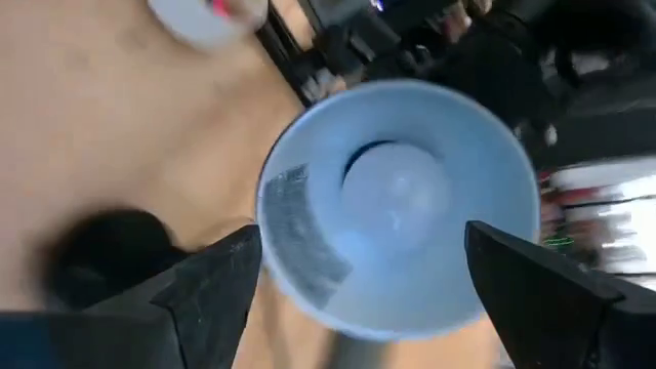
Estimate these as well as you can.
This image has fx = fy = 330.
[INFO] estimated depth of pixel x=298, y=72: 25 in.
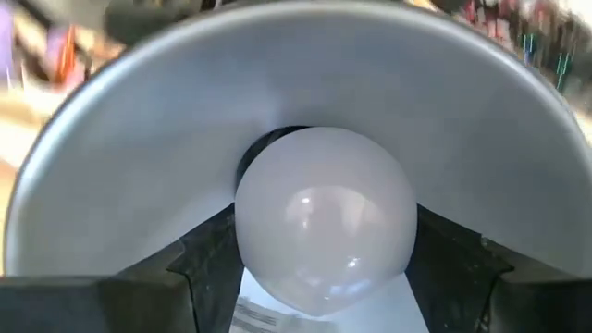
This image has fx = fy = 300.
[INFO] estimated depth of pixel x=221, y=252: 3 in.
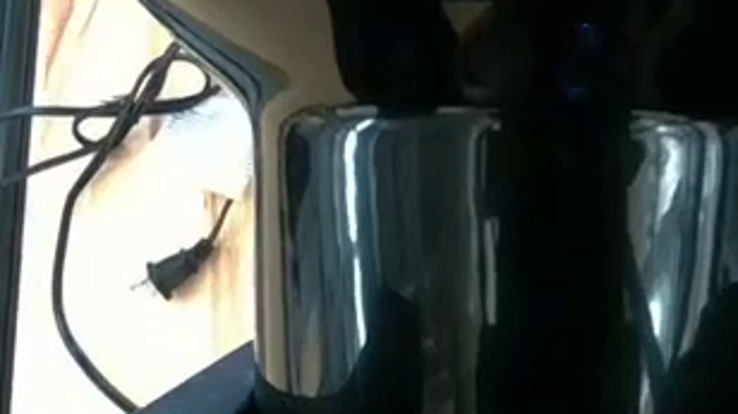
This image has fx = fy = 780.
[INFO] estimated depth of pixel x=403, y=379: 3 in.
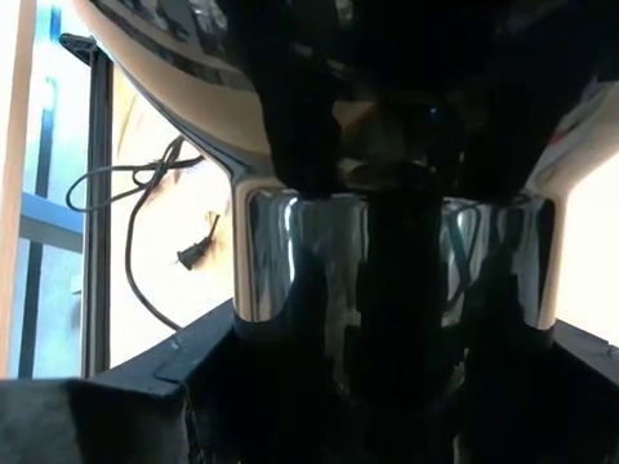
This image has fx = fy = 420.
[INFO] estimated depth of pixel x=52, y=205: 38 in.
